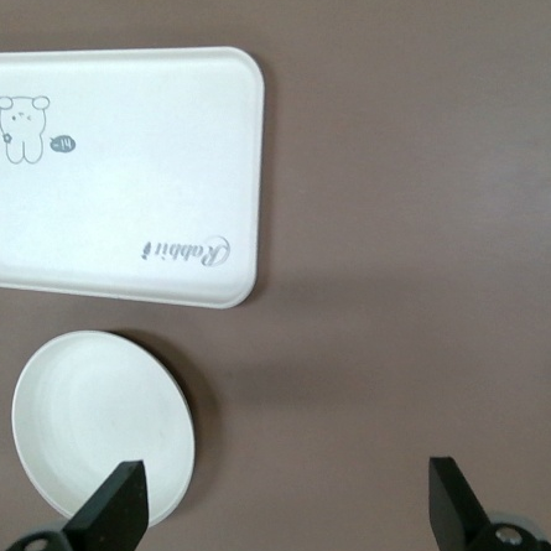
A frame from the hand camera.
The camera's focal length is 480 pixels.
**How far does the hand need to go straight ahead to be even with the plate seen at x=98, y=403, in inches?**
Around 11.5in

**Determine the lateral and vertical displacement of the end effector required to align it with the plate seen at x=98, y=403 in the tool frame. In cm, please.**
Left 20.1cm, down 8.1cm

